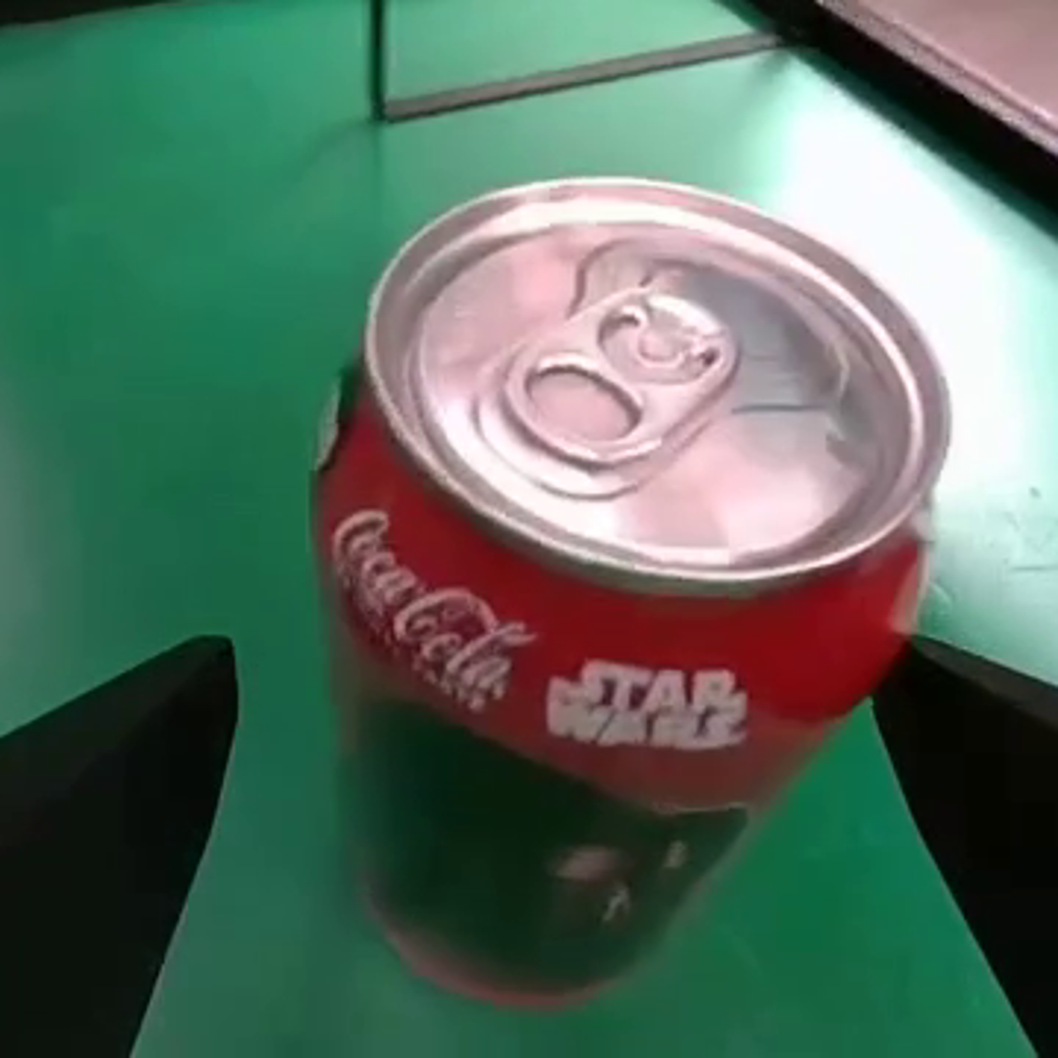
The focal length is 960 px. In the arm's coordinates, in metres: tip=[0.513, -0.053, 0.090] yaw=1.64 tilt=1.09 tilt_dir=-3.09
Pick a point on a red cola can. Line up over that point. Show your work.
Red cola can: at (633, 454)
Going straight down, the gripper lands at: (580, 680)
Error right in the picture ≈ 0.001 m
Error up in the picture ≈ 0.001 m
Picture right, in the arm's axes = (cos(yaw), sin(yaw)) = (cos(1.64), sin(1.64)) = (-0.069, 0.998)
Picture up, in the arm's axes = (-sin(yaw), cos(yaw)) = (-0.998, -0.069)
Move = error right × picture right + error up × picture up = 0.001 × (-0.069, 0.998) + 0.001 × (-0.998, -0.069) = (-0.001, 0.001) m
Target = tip + move = (0.513, -0.053) + (-0.001, 0.001) = (0.512, -0.052) m
Length of the move = √((-0.001)² + 0.001²) = 0.001 m
Lined up before the move (within 0.02 m)? 0.001 < 0.02, so yes
